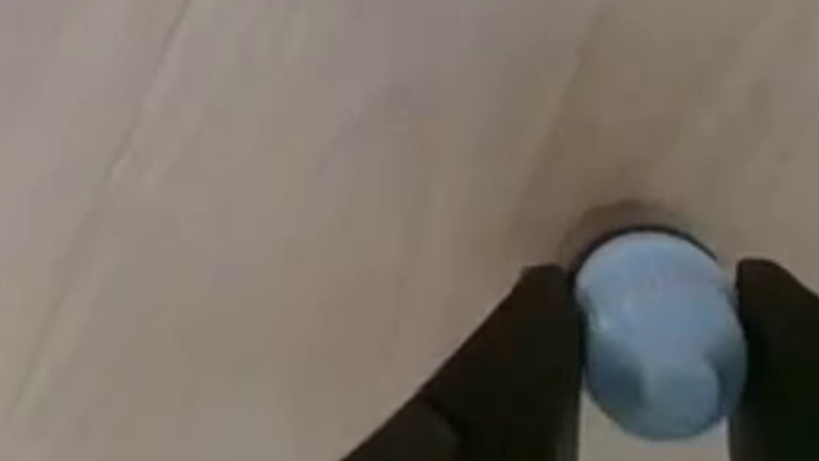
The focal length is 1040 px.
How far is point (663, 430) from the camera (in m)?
0.093
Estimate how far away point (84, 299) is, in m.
0.125
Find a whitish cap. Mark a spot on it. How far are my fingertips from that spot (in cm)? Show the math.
Where the fingertips would meet: at (617, 313), depth ≈ 11.0 cm
Whitish cap: at (654, 315), depth ≈ 9.2 cm
Ahead = object depth - fingertip depth = 9.2 - 11.0 = -1.8 cm
Right of the fingertips ≈ 0.2 cm
Down from the fingertips ≈ -0.3 cm
Total distance = √(ahead² + right² + down²) = √((-1.8)² + 0.2² + (-0.3)²) = 1.8 cm
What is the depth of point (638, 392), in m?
0.091
